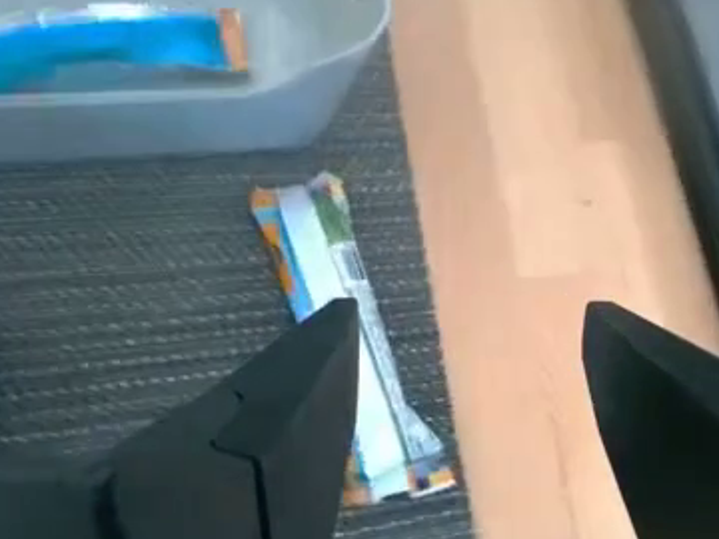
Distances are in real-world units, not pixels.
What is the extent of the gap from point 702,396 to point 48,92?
0.240m

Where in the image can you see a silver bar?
[350,284]

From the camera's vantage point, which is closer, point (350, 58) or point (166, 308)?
point (350, 58)

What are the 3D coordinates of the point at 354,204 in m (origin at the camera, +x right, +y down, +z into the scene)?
(-0.002, -0.028, 0.274)

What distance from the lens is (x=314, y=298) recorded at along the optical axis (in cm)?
24.1

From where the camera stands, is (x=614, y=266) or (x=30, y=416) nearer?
(x=30, y=416)

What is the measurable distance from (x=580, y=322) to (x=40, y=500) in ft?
0.878

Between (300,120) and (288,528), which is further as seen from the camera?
(300,120)

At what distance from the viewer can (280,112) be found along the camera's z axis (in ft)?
0.759

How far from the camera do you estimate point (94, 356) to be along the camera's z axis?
24.0 centimetres

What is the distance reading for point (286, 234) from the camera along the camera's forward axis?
251mm

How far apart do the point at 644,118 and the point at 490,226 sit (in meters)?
0.108

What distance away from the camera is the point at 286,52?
27.5cm

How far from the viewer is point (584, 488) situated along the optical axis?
25.9cm

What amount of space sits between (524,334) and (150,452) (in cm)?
22.8

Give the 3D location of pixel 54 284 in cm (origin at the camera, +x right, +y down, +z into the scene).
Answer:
(-11.0, 0.5, 24.4)

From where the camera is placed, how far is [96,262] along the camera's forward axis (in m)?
0.249

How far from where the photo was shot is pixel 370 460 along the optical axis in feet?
0.756
